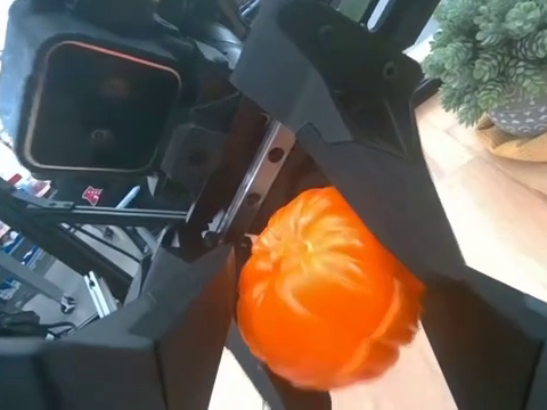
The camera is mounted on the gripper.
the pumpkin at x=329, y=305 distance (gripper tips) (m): 0.021
